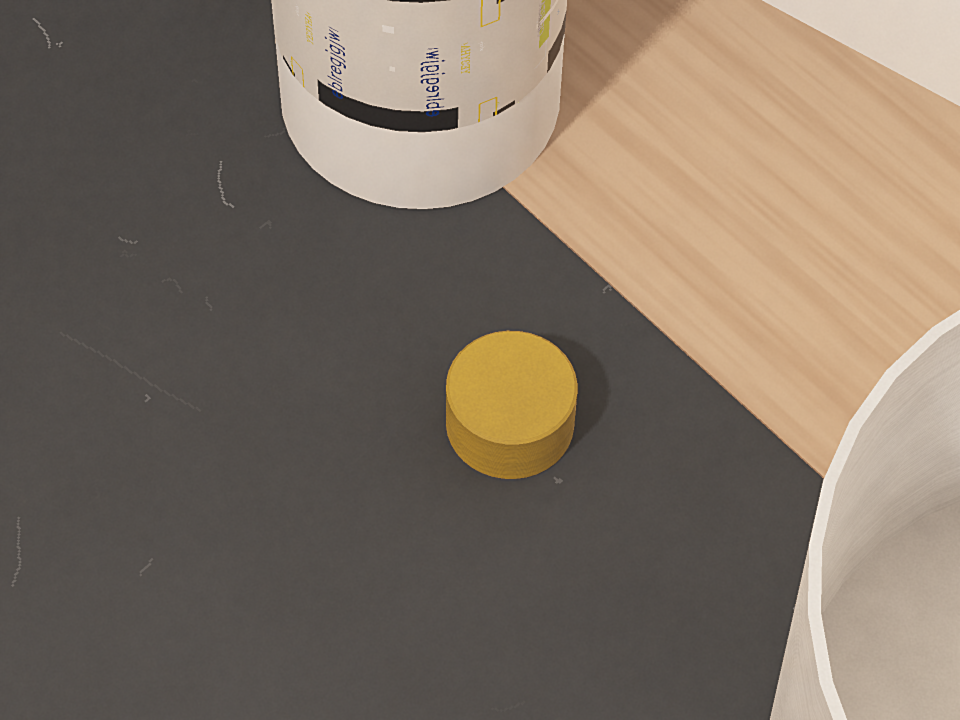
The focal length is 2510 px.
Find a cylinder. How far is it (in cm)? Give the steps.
Position in the image: (510, 404)
Edge pixels: (511, 331), (511, 478)
Size in pixels = 478 - 331 = 147 px
Real size ~ 4.2 cm
Depth = focal length * real size / size in pixels = 2510 * 4.2 / 147 = 71.7 cm
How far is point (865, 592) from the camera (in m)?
0.698
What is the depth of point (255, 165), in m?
0.775
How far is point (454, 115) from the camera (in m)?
0.727
